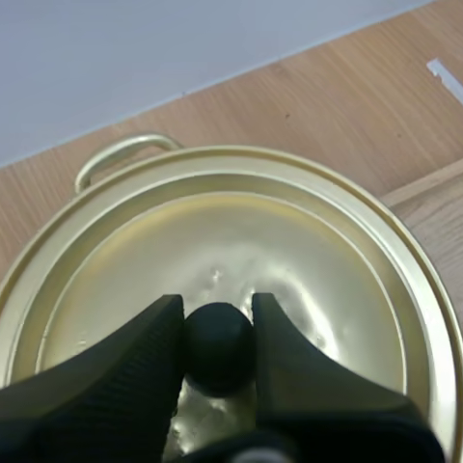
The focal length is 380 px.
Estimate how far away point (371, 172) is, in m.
0.26
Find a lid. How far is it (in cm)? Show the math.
Location: (211, 224)
Opposite edges: (18, 259), (453, 316)
Apparent size = sqrt((453 - 18)^2 + (316 - 259)^2) = 439 px
True size: about 17.0 cm
Depth = focal length * true size / apparent size = 380 * 17.0 / 439 = 14.7 cm
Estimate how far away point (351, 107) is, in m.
0.28
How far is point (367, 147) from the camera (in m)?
0.27
